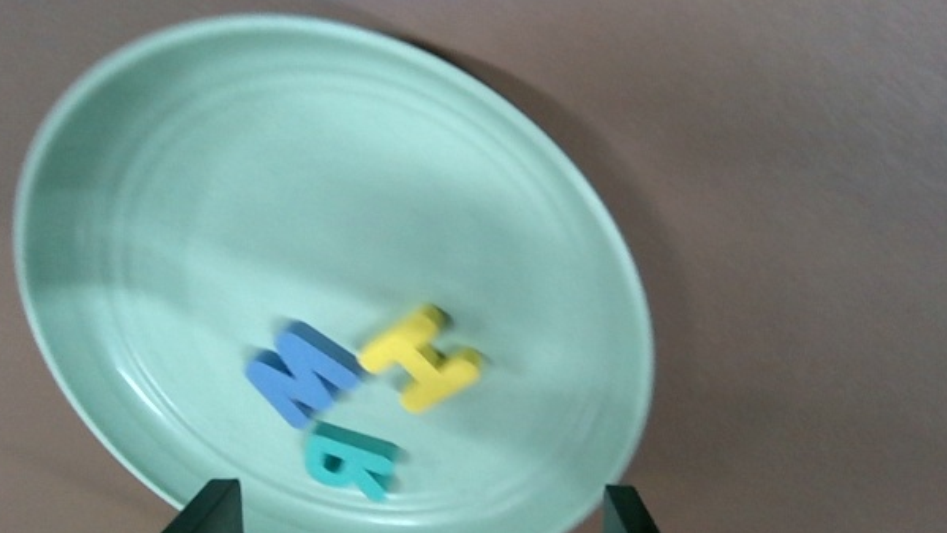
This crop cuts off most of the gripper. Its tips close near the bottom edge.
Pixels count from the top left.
claw tip to the mint green plate located at [244, 174] distance	4.5 inches
